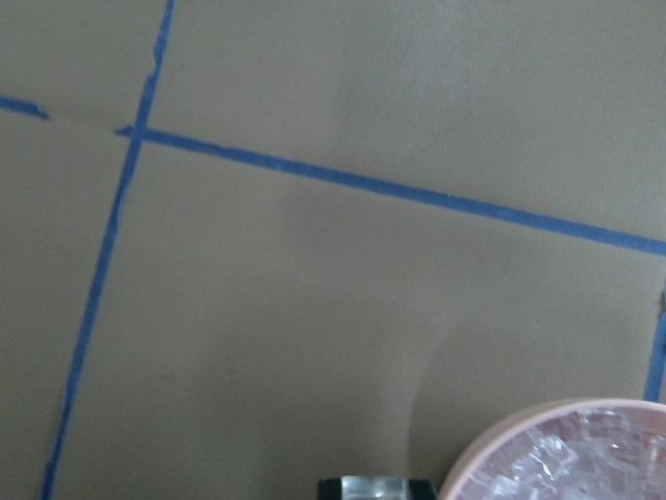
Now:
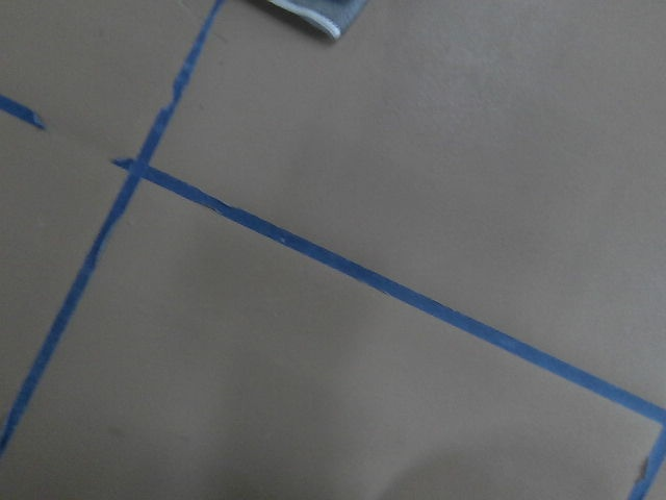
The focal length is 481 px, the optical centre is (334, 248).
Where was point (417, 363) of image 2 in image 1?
[426, 250]
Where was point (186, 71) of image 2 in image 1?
[162, 37]
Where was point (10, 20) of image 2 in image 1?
[0, 31]
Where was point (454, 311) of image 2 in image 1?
[449, 196]
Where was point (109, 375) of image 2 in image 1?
[148, 324]
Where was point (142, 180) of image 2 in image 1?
[143, 143]
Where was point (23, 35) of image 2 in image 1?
[14, 41]
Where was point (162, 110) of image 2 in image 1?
[148, 77]
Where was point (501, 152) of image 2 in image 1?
[460, 43]
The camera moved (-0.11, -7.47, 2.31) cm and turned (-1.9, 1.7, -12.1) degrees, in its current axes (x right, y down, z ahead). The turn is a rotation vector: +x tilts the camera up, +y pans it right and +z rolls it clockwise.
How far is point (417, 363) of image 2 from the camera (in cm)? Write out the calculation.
Same point in image 1: (426, 250)
Lens distortion: small
With the camera's turn undone = (426, 250) rotated by (1.9, -1.7, 12.1) degrees = (411, 252)
Shift in y = 252 - 363 = -111 px
Pixels from centre = 252 - 248 = 4 px
Depth = (focal length * move down - pixels from centre * move ahead) / shift = (481 * (-7.47) - 4 * 2.31) / (-111) = (-3593.07 - 9.24) / (-111) = -3602.31 / (-111) = 32.5 cm
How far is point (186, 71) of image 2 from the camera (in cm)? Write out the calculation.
Same point in image 1: (162, 37)
Lens distortion: small
With the camera's turn undone = (162, 37) rotated by (1.9, -1.7, 12.1) degrees = (194, -18)
Shift in y = -18 - 71 = -89 px
Pixels from centre = -18 - 248 = -266 px
Depth = (focal length * move down - pixels from centre * move ahead) / shift = (481 * (-7.47) - (-266) * 2.31) / (-89) = (-3593.07 - (-614.46)) / (-89) = -2978.61 / (-89) = 33.5 cm
